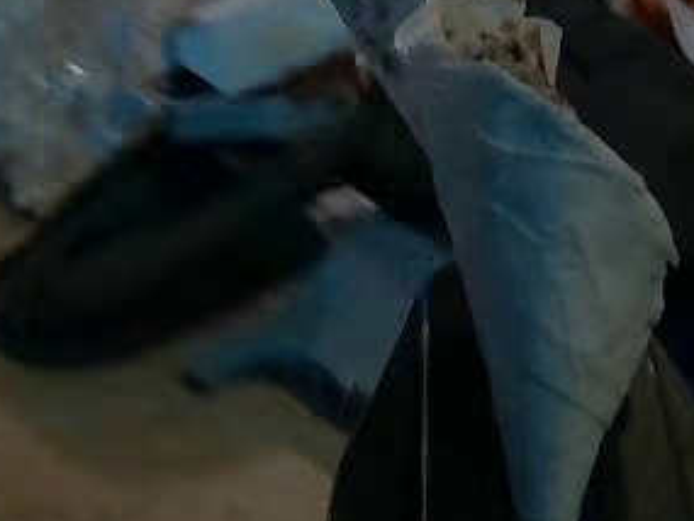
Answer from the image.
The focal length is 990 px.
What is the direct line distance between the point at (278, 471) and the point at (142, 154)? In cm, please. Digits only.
11.5
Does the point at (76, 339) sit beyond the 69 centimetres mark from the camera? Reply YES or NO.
NO.
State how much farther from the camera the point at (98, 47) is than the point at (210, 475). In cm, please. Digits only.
7.9
